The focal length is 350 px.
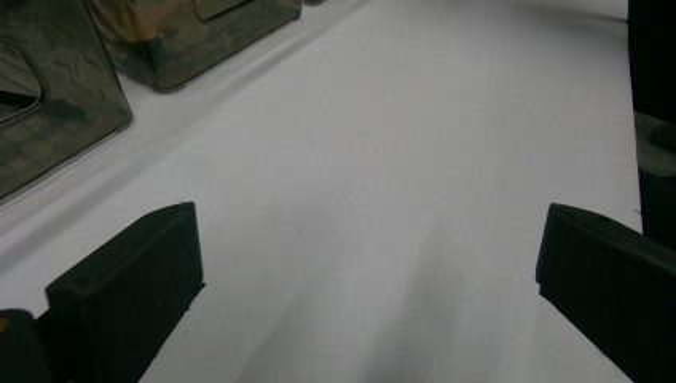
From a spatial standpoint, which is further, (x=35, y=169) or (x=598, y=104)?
(x=598, y=104)

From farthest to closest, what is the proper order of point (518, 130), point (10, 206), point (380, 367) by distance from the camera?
point (518, 130), point (10, 206), point (380, 367)

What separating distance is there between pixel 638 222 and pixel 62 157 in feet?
0.95

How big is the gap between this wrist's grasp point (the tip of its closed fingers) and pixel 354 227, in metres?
0.05

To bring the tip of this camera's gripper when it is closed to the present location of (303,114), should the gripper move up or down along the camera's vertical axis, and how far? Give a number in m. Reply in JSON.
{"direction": "up", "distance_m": 0.055}

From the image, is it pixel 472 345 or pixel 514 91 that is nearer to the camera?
pixel 472 345

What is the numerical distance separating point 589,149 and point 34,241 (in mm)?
296

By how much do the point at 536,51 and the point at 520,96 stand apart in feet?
0.27

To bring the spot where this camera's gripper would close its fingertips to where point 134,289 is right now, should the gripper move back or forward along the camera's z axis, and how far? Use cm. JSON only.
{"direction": "back", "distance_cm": 5.4}

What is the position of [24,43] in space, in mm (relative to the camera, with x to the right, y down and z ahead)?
(-120, -57, 132)

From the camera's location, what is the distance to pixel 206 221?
0.15 meters

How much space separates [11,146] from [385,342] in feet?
0.56

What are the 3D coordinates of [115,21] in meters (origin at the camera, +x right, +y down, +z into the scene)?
(-0.119, -0.091, 0.183)

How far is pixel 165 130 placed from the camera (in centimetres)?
19.0

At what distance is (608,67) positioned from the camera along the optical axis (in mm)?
290

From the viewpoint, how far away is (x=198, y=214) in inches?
6.19

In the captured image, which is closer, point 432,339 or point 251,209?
point 432,339

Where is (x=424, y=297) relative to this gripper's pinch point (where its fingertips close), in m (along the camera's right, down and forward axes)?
(0.026, 0.036, 0.028)

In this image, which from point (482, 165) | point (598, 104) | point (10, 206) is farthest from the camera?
point (598, 104)

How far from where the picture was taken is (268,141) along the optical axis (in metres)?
0.19

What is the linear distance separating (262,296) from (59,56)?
0.429 ft

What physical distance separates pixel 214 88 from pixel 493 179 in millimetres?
176

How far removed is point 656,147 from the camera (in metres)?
1.05

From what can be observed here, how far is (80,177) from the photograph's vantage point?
0.16 meters

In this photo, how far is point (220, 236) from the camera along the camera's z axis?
151 mm

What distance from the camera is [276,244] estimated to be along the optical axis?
0.15 meters

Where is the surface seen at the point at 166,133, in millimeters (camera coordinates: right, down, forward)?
(-94, -32, 189)
